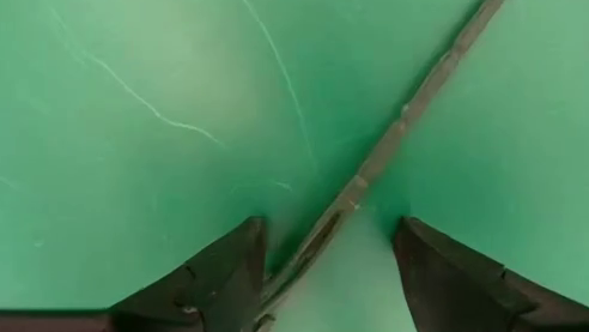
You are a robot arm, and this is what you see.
The Euclidean distance from the spot at 85,82 to the thin green stem at pixel 429,83 measures 3.5 inches.
The spot at 4,84 and the spot at 333,90 are 3.4 inches apart.
Along the camera's viewing axis, the thin green stem at pixel 429,83 is 3.9 inches out.
Taking depth into account, the spot at 564,198 and the spot at 226,198 are 3.9 inches apart.
